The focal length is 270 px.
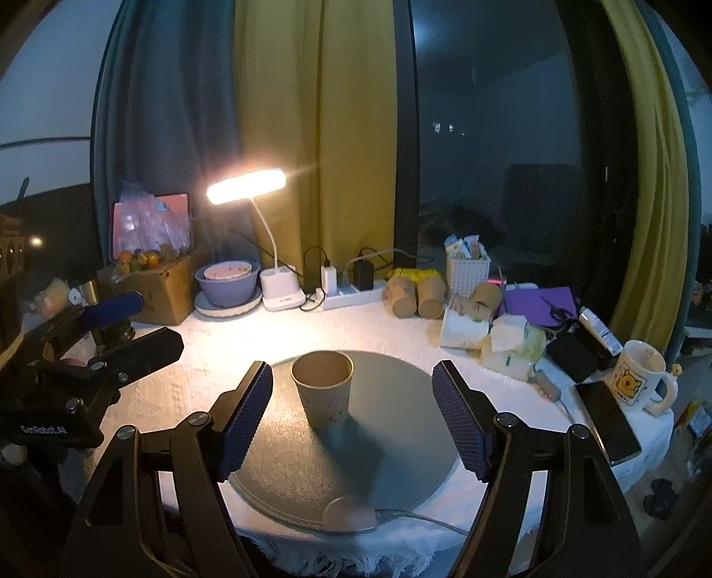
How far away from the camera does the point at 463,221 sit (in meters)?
0.874

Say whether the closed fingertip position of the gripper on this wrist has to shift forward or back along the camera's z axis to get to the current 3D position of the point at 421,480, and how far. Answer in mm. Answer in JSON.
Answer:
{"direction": "forward", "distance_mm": 111}

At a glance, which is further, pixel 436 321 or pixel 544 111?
pixel 544 111

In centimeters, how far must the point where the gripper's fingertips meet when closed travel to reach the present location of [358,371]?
31.2

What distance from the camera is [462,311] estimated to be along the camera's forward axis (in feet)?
1.541

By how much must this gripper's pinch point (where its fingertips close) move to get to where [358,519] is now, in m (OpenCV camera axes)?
(0.004, 0.177, 0.064)

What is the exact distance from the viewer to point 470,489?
0.223 m

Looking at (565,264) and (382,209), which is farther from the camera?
(565,264)

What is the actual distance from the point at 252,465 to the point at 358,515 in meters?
0.134

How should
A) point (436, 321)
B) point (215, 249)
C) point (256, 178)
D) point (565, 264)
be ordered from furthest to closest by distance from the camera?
point (565, 264)
point (215, 249)
point (436, 321)
point (256, 178)

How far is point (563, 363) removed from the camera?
0.363 metres

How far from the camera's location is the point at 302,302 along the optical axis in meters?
0.654

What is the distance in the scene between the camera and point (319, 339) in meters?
0.522

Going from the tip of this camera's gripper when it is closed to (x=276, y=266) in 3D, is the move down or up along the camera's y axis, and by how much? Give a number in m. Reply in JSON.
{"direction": "up", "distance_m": 0.102}

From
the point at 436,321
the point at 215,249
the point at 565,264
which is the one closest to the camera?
the point at 436,321

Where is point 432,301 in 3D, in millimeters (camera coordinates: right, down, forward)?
(170, 17, 565)

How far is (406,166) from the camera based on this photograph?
0.644m

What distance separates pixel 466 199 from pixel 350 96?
529 mm

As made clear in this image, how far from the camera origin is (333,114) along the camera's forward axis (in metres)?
0.558

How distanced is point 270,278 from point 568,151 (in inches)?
50.51

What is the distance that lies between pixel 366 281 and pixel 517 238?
0.693 metres

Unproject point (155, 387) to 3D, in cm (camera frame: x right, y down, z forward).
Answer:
(-33.1, 15.9, 35.4)

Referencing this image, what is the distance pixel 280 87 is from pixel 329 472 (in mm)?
748

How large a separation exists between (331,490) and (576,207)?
1338mm

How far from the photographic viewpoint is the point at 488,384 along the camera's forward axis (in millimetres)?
375

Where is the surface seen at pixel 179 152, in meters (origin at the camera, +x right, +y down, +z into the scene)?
(-0.499, -0.404, 0.596)

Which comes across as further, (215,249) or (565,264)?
(565,264)
